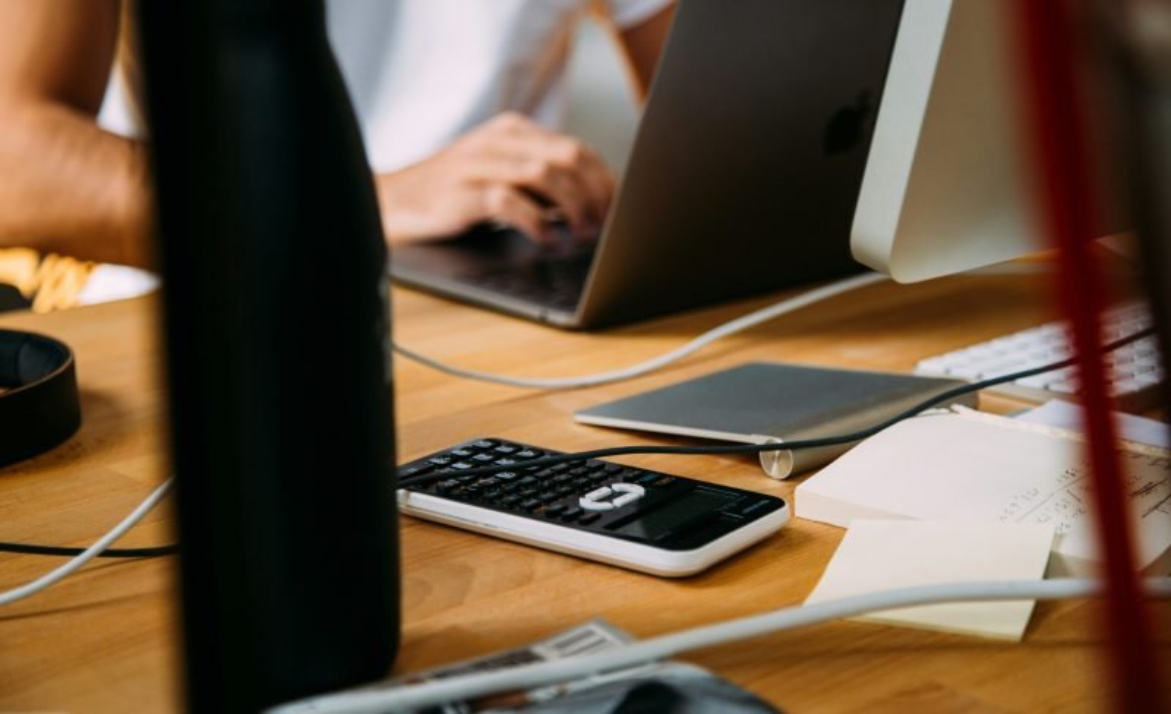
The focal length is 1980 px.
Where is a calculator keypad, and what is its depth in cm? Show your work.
Position in the image: (542, 483)
Edges: (401, 468), (685, 486)
Size in pixels = sqrt((685 - 401)^2 + (486 - 468)^2) = 285 px
Physical size: about 12.4 cm
Depth = focal length * physical size / size in pixels = 1980 * 12.4 / 285 = 86.1 cm
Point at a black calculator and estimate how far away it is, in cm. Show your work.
Position in the image: (589, 506)
Edges: (398, 474), (776, 530)
Size in pixels = sqrt((776 - 398)^2 + (530 - 474)^2) = 382 px
Physical size: about 16.2 cm
Depth = focal length * physical size / size in pixels = 1980 * 16.2 / 382 = 84.0 cm
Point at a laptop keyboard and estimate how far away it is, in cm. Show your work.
Position in the image: (540, 280)
Edges: (466, 281), (587, 274)
Size in pixels = sqrt((587 - 466)^2 + (281 - 274)^2) = 121 px
Physical size: about 7.9 cm
Depth = focal length * physical size / size in pixels = 1980 * 7.9 / 121 = 129.3 cm
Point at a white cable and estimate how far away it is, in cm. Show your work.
Position in the image: (657, 360)
Edges: (403, 356), (886, 277)
Size in pixels = sqrt((886 - 403)^2 + (356 - 277)^2) = 489 px
Physical size: about 28.7 cm
Depth = focal length * physical size / size in pixels = 1980 * 28.7 / 489 = 116.2 cm
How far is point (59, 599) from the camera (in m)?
0.817
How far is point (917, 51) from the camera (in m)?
0.923
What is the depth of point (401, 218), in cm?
147.4
